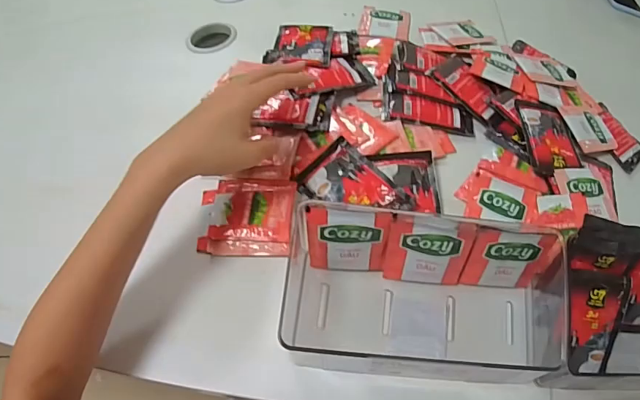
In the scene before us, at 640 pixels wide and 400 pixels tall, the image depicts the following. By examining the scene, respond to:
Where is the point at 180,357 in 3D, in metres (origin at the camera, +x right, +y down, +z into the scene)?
(-0.115, 0.127, 0.340)

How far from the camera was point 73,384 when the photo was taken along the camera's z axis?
27.9 centimetres

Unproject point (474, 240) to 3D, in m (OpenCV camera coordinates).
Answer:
(0.118, 0.029, 0.328)

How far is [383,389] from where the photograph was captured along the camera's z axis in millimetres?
331

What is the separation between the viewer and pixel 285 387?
330 mm

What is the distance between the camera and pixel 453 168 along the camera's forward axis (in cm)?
44.0

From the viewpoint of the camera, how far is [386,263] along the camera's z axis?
14.17 inches

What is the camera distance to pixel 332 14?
0.58 meters

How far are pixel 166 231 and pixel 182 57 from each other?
0.26 meters

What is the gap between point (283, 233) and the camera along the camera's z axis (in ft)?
1.28

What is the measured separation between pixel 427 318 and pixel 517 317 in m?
0.08

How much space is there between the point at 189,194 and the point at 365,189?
0.17 metres

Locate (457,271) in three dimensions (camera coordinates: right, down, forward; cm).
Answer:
(11.3, 5.7, 35.3)

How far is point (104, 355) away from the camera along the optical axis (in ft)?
1.12

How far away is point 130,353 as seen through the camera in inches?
13.44
